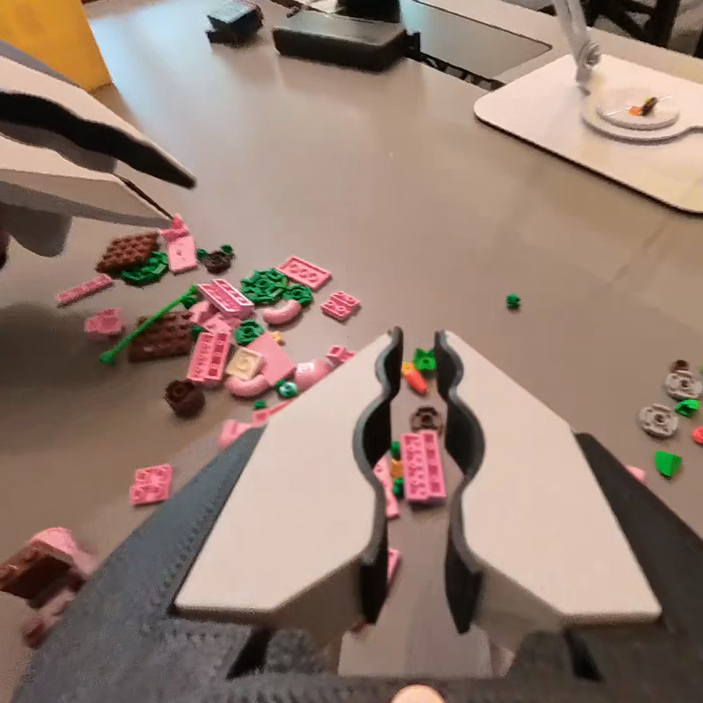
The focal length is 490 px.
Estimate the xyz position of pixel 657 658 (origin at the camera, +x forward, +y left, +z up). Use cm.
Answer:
(5.2, -3.7, -3.7)

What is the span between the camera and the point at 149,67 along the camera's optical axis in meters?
0.558

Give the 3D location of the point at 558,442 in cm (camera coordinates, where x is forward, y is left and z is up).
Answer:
(8.6, -4.0, -1.8)

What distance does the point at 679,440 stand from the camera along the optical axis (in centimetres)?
20.2

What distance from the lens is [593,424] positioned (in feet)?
0.704

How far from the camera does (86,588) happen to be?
0.070 metres

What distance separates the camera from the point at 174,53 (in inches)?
22.71

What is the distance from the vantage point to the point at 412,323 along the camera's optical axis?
10.81 inches

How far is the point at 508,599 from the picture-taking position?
0.064 m

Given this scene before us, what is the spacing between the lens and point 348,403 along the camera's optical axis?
4.03 inches

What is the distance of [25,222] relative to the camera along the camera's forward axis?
0.831 ft
